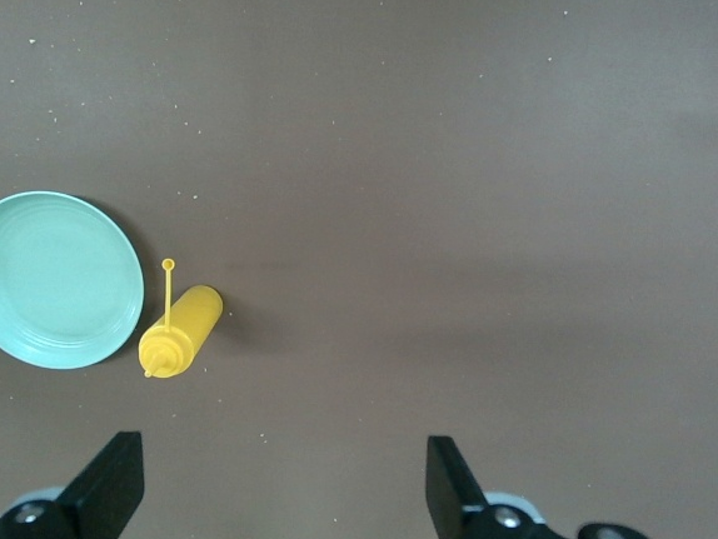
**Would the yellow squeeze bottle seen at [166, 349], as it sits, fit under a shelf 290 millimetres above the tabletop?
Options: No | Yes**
Yes

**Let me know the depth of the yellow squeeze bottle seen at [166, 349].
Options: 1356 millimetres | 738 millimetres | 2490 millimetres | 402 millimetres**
402 millimetres

